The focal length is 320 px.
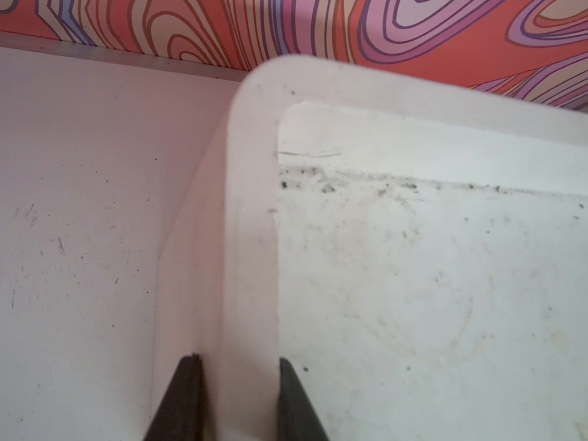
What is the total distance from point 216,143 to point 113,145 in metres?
0.298

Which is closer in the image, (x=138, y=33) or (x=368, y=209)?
(x=368, y=209)

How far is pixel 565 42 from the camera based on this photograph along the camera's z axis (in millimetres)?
530

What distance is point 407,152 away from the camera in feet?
0.410

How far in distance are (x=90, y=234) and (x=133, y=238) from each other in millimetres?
42

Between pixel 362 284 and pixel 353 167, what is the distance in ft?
0.135

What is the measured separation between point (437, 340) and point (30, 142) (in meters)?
0.373

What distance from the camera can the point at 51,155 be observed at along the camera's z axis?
28.7 cm

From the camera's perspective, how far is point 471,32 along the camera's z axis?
1.553 ft

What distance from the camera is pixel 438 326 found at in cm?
13.5

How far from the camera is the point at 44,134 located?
289mm

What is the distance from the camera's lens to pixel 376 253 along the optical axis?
5.10 inches

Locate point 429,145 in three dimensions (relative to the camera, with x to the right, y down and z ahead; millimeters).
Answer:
(45, -25, 121)

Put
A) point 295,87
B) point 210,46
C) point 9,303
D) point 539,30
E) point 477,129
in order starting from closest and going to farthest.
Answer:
point 295,87
point 477,129
point 9,303
point 210,46
point 539,30

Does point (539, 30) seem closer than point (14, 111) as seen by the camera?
No

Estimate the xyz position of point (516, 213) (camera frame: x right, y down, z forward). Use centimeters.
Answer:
(9.7, -0.4, 16.6)

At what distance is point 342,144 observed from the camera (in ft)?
0.373

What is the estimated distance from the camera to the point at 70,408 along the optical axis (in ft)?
0.836

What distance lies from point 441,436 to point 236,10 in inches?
15.56

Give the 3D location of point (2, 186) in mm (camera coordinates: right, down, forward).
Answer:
(-284, -30, 262)

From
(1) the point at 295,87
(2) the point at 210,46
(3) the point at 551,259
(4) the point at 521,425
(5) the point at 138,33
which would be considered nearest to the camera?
(1) the point at 295,87

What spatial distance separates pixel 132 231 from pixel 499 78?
24.15 inches

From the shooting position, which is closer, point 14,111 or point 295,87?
point 295,87
